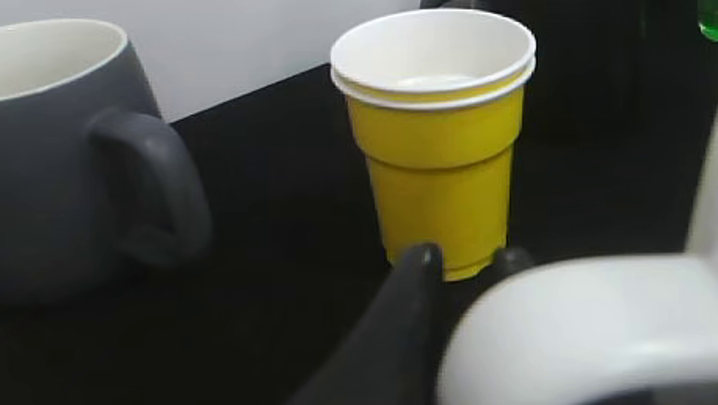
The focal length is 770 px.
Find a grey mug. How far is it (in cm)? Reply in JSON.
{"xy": [72, 184], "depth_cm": 26.5}
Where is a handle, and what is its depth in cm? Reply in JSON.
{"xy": [173, 244], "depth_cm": 27.4}
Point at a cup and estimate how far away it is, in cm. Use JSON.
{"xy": [417, 137], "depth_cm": 25.8}
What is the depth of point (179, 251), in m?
0.274
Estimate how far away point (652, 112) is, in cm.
39.7
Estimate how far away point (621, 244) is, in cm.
29.8
